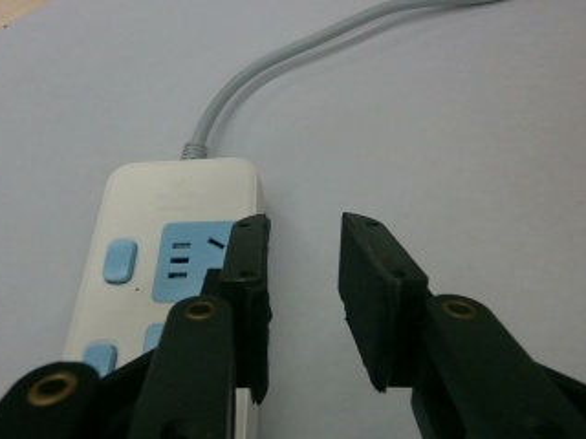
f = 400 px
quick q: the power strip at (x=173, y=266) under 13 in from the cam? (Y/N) Y.
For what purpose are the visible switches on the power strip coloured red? The switches are blue, not red.
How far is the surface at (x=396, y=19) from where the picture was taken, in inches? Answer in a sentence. The surface at (x=396, y=19) lies at roughly 10.2 in from the camera.
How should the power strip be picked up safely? Grasp it firmly by the sides of its casing and avoid pulling on the cable.
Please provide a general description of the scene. A white power strip with blue sockets and switches lies on a pale, plain surface. A grey cable runs from its far end and curves towards the upper right. The two dark jaws of a gripper are open in the foreground, with one partly covering the strip.
